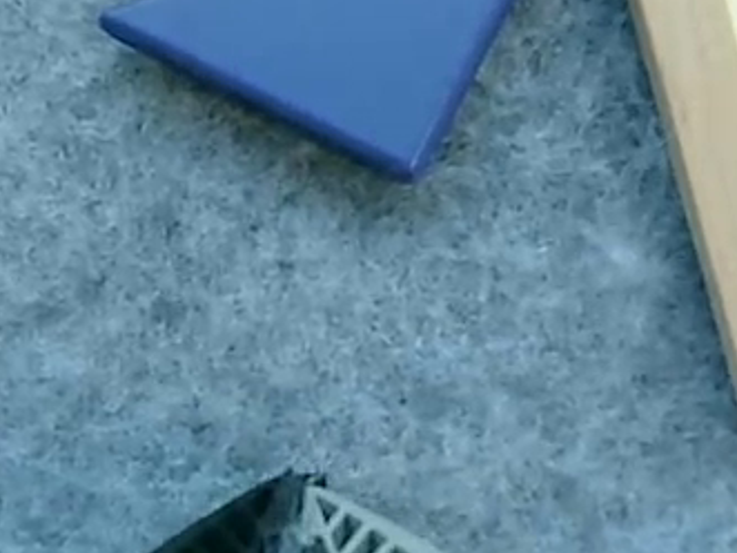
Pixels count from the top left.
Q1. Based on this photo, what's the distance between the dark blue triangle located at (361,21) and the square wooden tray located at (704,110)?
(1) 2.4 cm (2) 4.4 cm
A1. 2

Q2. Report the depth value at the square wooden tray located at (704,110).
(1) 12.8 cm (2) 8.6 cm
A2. 1

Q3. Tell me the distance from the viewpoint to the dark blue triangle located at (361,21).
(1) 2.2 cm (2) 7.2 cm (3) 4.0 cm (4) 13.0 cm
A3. 4

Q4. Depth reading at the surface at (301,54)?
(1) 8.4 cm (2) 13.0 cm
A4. 2

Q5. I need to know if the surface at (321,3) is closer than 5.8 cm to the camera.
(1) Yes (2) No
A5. 2

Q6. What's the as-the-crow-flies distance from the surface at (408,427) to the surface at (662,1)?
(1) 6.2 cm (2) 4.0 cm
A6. 1

